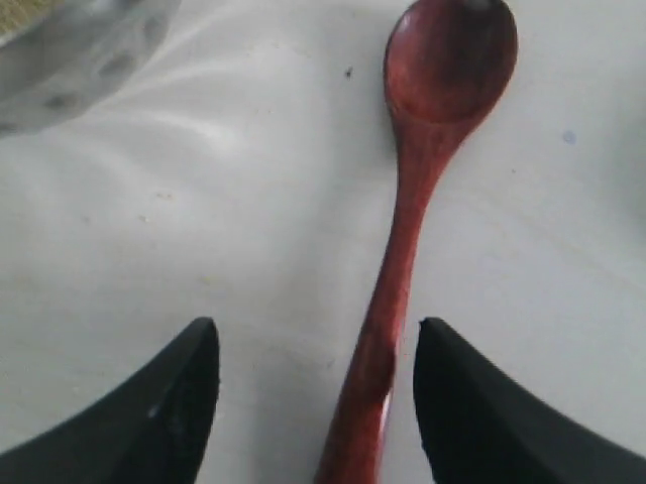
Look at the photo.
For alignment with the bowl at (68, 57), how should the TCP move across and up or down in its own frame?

left: 0.065 meters / up: 0.066 meters

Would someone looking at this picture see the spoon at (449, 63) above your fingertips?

yes

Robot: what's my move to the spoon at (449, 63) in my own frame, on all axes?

right: 0.043 meters / up: 0.063 meters / forward: 0.067 meters

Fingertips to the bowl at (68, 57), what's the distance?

0.100 meters

